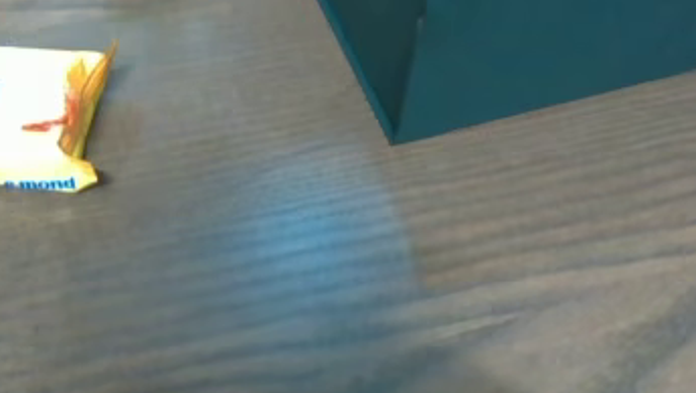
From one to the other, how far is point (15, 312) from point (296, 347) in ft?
0.29

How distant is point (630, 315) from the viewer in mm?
214

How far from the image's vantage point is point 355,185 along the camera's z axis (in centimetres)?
23.6

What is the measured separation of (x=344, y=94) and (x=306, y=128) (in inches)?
0.91

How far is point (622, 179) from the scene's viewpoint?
0.809 feet

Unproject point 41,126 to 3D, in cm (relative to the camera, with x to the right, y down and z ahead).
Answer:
(-10.1, -2.3, 21.1)

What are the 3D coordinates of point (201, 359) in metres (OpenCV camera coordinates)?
(-0.045, 0.049, 0.193)

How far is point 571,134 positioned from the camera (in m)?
0.26

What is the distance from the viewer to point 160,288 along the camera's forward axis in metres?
0.21

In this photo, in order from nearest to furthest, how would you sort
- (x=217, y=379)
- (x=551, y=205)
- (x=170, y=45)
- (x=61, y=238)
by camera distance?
1. (x=217, y=379)
2. (x=61, y=238)
3. (x=551, y=205)
4. (x=170, y=45)

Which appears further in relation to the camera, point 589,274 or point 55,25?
point 55,25

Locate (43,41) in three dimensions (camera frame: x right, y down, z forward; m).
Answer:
(-0.126, -0.064, 0.269)

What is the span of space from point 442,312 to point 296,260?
0.164ft

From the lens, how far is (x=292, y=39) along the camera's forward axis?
279 millimetres

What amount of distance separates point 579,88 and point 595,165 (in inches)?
1.24

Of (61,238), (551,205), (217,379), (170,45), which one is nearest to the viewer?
(217,379)

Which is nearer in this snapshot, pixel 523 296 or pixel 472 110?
pixel 523 296

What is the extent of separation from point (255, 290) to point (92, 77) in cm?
10.0

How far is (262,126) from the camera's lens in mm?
249

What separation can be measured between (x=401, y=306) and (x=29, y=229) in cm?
12.8

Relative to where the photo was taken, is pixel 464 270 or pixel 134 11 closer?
pixel 464 270

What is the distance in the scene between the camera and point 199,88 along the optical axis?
0.26 metres

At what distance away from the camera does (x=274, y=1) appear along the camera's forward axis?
0.29m
